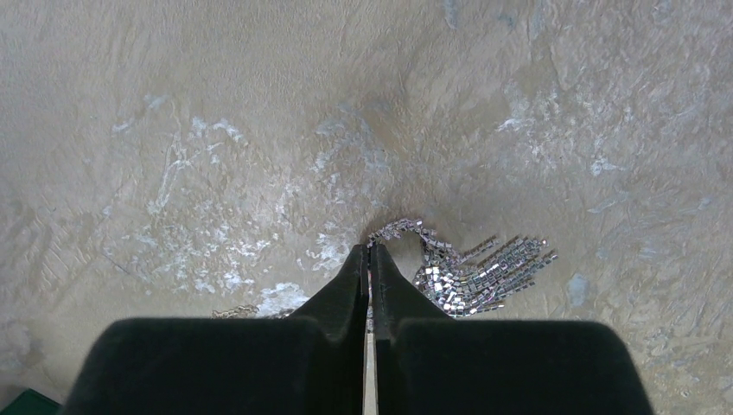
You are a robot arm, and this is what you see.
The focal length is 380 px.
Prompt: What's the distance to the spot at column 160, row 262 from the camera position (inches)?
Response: 6.4 in.

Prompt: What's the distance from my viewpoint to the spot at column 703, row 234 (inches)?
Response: 5.4 in.

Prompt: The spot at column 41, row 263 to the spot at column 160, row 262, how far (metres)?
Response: 0.058 m.

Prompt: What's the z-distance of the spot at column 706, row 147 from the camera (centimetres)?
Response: 12.7 cm.

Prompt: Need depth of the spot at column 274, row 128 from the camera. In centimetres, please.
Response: 13.7 cm.

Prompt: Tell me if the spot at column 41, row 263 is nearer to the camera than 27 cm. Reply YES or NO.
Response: YES.

